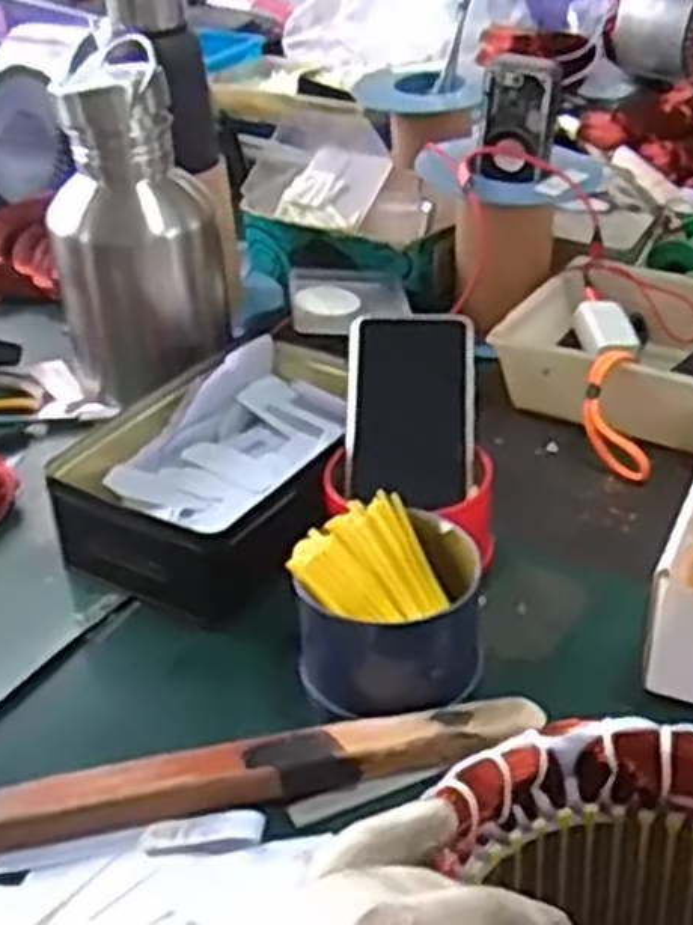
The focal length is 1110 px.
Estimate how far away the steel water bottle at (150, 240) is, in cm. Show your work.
Endpoints: (92, 36), (160, 387)
Actual span ≈ 26.4 cm
Apparent span = √((160 − 92)² + (387 − 36)²) = 358 px
Depth = focal length × actual span ÷ apparent span = 1110 × 26.4 ÷ 358 = 81.9 cm
